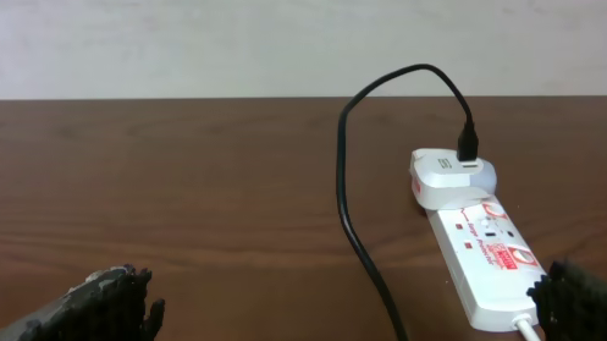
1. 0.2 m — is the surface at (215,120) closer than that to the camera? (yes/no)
no
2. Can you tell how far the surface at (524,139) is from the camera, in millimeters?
It's roughly 477 mm from the lens.
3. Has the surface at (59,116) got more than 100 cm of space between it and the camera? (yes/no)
no
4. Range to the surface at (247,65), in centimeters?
Somewhere near 61.2 cm.
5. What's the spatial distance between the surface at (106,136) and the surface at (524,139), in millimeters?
542 mm
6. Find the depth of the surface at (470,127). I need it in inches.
Roughly 13.3 in.
